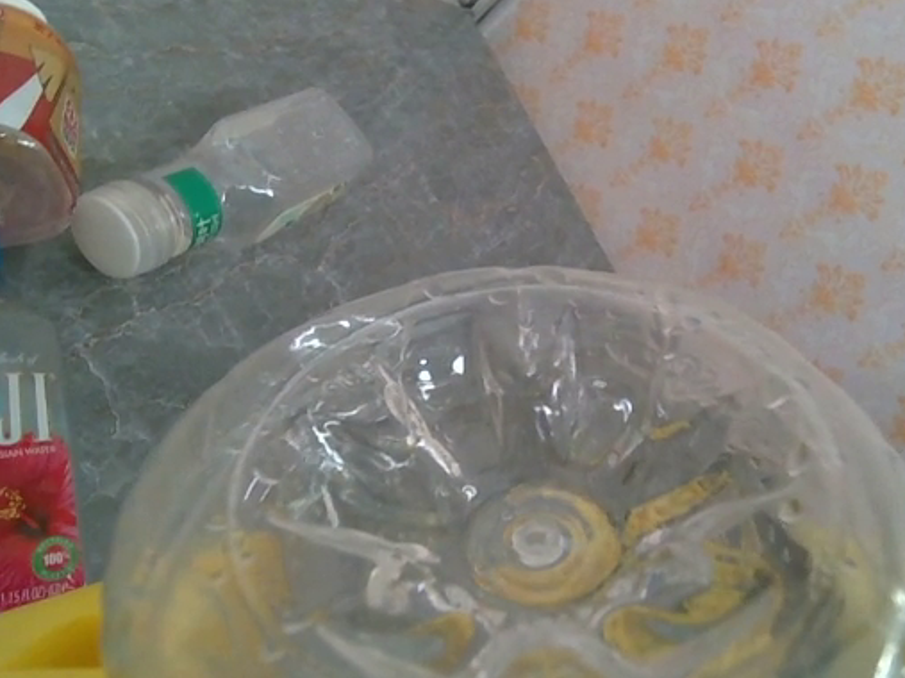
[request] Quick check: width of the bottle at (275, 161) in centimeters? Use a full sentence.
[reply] The span of the bottle at (275, 161) from edge to edge is 5.2 cm.
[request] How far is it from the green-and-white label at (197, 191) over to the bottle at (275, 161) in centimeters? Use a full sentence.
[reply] Measured point to point, the green-and-white label at (197, 191) and the bottle at (275, 161) are 4.6 cm apart.
